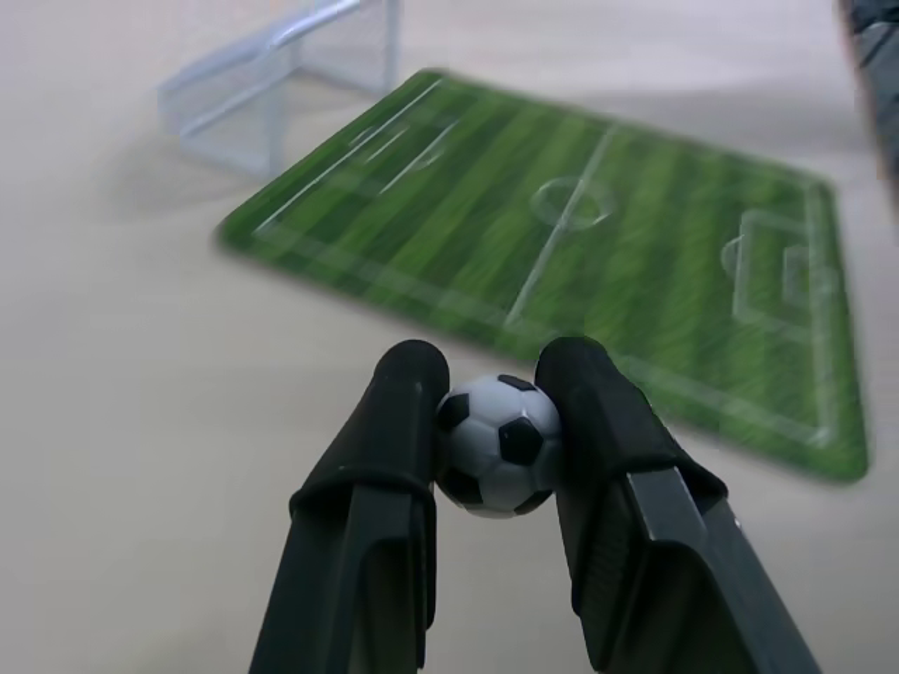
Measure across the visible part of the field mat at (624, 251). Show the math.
Physical span ~ 23.9 cm
Opposite edges: (329, 139), (853, 339)
Span in the image = sqrt((853 - 329)**2 + (339 - 139)**2) = 561 px
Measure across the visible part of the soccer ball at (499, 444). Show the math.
Physical span ~ 2.1 cm
Opposite edges: (499, 377), (499, 517)
Span in the image = 517 - 377 = 140 px
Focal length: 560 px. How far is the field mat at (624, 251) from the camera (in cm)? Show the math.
Depth = focal length * physical span / span in the image = 560 * 23.9 / 561 = 23.9 cm
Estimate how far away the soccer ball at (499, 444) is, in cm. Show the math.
Depth = focal length * physical span / span in the image = 560 * 2.1 / 140 = 8.4 cm
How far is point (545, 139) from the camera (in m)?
0.286
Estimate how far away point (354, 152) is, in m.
0.266
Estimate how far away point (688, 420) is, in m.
0.168
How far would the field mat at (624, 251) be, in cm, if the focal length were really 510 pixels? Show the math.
Depth = focal length * physical span / span in the image = 510 * 23.9 / 561 = 21.7 cm
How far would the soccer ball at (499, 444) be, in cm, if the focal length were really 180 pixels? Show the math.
Depth = focal length * physical span / span in the image = 180 * 2.1 / 140 = 2.7 cm
